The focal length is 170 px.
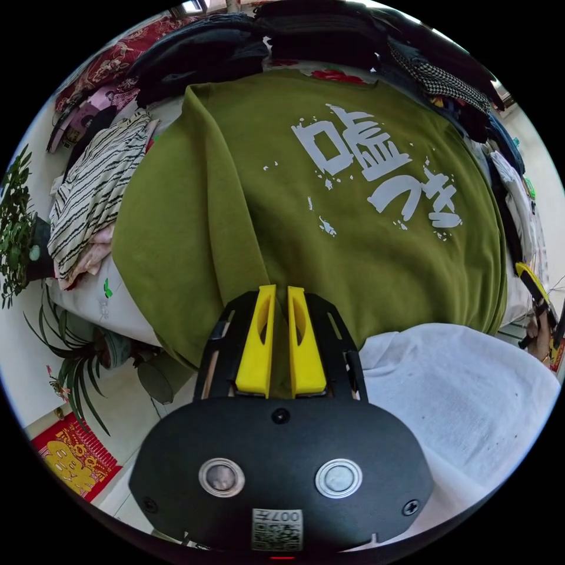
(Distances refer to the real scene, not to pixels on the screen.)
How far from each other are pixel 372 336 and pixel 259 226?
18.2 cm

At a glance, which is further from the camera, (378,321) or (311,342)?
(378,321)

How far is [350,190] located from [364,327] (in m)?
0.169

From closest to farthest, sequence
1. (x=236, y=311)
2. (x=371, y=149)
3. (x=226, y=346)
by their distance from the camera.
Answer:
(x=226, y=346)
(x=236, y=311)
(x=371, y=149)

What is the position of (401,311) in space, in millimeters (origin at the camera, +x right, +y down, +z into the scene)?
(147, 30, 177)

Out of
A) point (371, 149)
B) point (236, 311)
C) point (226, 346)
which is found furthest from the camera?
point (371, 149)

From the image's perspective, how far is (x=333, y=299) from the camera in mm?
174

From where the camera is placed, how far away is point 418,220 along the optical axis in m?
0.176

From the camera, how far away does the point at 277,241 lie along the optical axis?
17.4 cm

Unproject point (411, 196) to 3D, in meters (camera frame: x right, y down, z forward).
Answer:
(0.180, -0.127, 0.172)

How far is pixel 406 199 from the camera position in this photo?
0.174 meters

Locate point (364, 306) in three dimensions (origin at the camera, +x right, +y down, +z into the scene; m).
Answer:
(0.094, 0.023, 0.180)

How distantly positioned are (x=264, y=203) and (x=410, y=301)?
0.217 metres

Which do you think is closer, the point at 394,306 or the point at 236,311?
the point at 236,311

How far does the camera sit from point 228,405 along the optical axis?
4.7 centimetres

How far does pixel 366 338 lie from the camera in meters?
0.176

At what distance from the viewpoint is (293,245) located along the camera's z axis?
0.555 feet

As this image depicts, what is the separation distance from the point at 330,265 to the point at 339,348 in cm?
11.7

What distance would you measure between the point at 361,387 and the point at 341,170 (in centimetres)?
23.1

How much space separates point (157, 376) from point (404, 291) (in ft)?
2.972

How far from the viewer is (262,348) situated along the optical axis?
76 millimetres

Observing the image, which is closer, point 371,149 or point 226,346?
point 226,346

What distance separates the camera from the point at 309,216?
176 millimetres
